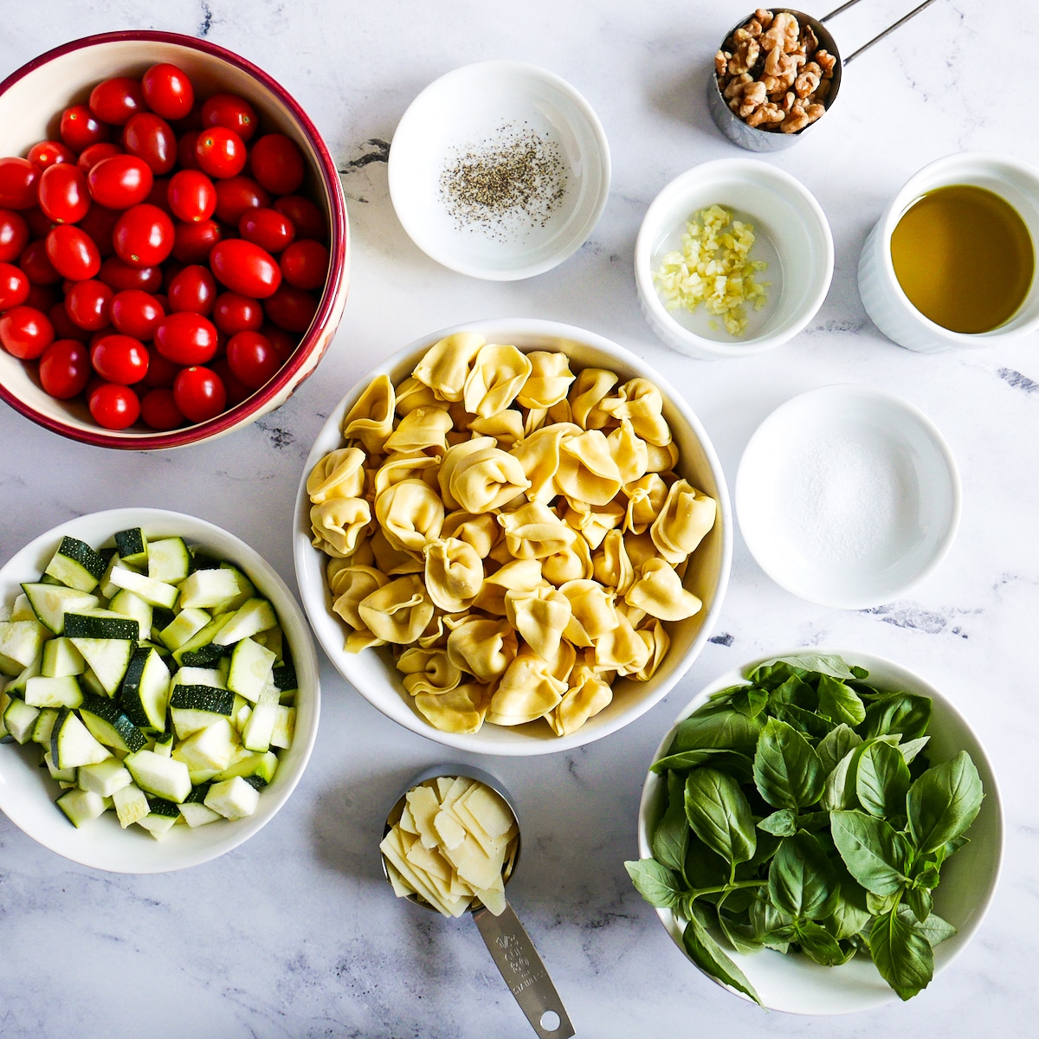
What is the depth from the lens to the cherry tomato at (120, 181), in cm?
60.0
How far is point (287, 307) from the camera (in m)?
0.62
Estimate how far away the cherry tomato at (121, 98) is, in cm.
61.3
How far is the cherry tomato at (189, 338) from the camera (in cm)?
60.7
